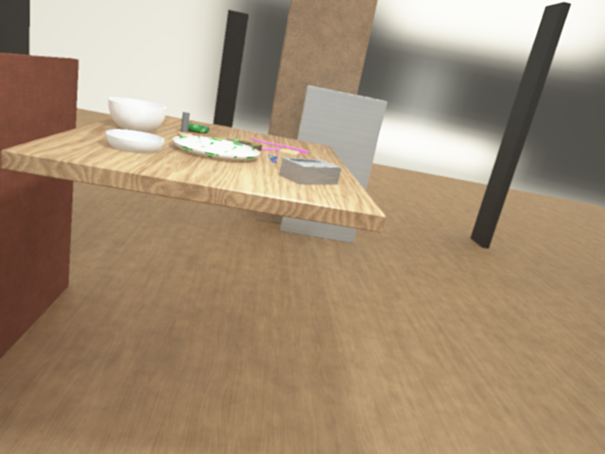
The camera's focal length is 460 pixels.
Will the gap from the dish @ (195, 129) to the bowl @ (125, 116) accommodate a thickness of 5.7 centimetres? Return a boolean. true
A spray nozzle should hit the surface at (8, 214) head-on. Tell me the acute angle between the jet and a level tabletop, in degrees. 0 degrees
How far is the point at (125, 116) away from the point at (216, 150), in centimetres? 21.8 centimetres
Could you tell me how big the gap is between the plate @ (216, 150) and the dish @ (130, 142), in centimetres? 3.3 centimetres
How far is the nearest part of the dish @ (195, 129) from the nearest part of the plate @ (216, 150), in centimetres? 14.7 centimetres
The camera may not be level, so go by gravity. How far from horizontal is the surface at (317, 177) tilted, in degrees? 90 degrees
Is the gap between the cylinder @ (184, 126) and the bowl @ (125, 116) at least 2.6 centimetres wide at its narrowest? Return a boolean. true
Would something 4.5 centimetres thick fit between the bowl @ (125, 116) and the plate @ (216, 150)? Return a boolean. true
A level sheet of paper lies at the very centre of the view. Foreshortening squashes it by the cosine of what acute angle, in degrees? 73 degrees
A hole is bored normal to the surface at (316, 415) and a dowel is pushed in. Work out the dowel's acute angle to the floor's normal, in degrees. 0 degrees
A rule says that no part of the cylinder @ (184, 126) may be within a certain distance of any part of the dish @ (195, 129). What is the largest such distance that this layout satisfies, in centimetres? 2.2 centimetres
